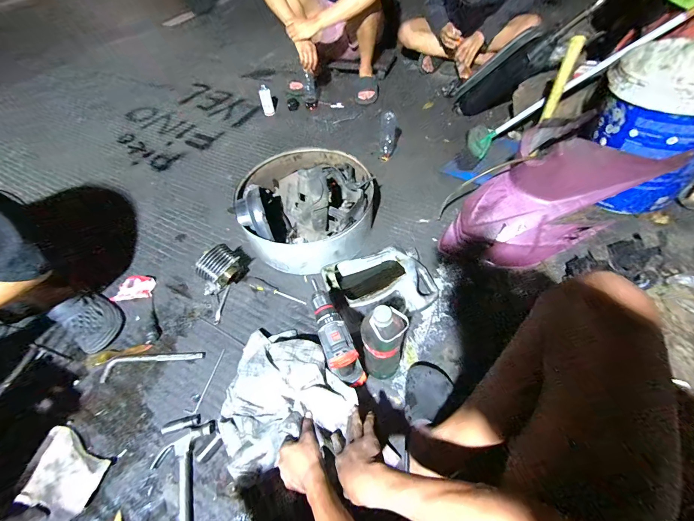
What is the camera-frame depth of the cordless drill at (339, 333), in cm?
64.9
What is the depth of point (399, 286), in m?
0.76
